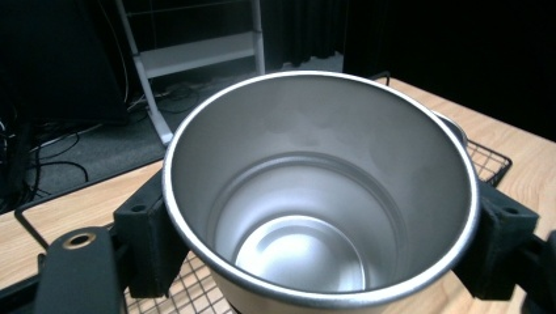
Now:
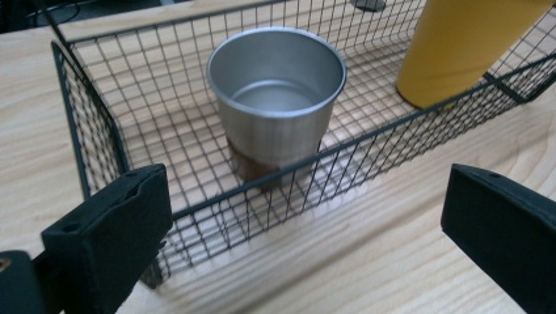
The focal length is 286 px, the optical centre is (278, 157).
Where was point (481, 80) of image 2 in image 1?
hidden
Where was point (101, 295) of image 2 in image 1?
on the gripper
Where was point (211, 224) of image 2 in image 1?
out of view
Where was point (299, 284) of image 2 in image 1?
out of view
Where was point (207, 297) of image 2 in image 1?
out of view
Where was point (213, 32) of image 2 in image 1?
hidden
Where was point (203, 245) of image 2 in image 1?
out of view
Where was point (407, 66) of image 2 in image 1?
hidden
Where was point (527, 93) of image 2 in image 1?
hidden
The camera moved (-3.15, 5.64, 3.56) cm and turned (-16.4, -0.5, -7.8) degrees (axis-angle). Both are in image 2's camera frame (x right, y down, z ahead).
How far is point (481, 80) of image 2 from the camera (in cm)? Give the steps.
Match in image 1: hidden, so can't triangulate
Depth ≈ 30.1 cm
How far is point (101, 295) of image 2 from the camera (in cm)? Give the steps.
Match in image 1: it moves with the camera, so can't triangulate
Depth ≈ 5.8 cm
